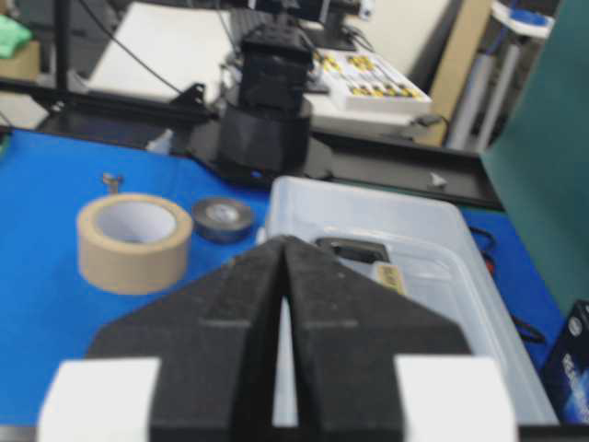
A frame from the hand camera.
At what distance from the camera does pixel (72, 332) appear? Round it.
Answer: approximately 20 inches
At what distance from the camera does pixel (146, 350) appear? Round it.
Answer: approximately 3 inches
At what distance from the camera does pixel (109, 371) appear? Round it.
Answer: approximately 3 inches
